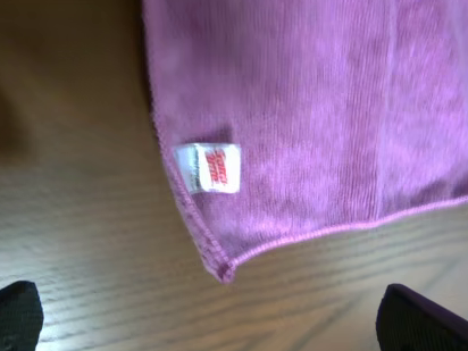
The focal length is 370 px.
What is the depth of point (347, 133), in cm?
20.0
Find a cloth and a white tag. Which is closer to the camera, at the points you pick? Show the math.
Cloth: at (351, 68), depth: about 19.1 cm
White tag: at (209, 160), depth: about 16.4 cm
Compare the depths: 16.4 < 19.1
Answer: white tag
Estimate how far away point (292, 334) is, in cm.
22.0
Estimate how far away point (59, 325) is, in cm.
15.1
